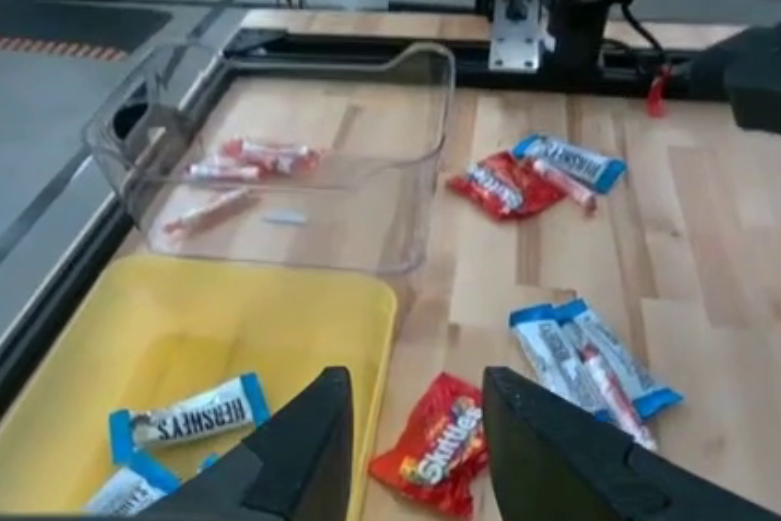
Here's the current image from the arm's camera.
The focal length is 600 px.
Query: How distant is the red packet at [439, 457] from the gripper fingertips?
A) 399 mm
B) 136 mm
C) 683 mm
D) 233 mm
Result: D
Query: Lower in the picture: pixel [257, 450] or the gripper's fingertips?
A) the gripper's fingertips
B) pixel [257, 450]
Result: B
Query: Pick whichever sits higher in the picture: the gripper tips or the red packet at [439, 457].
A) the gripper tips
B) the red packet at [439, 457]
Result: A
